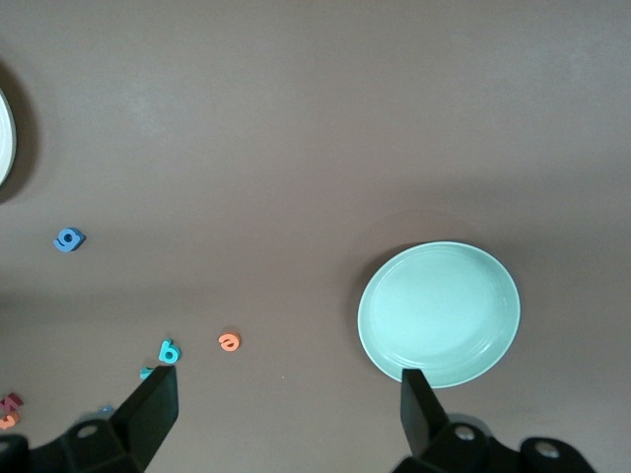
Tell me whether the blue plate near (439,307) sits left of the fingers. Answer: no
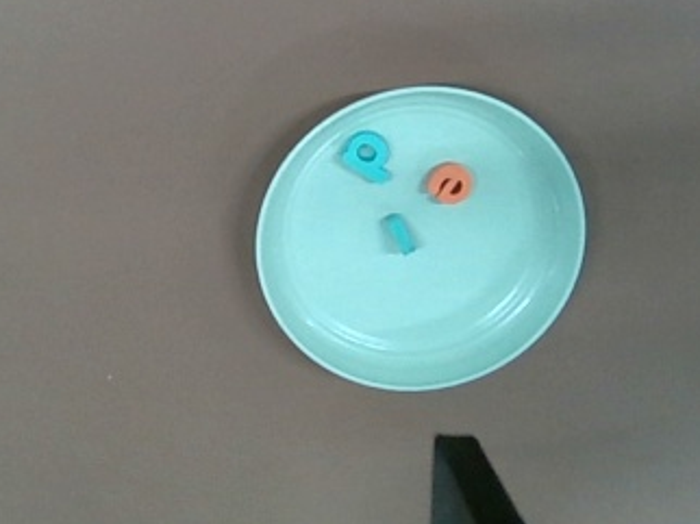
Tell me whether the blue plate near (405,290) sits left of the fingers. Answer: no
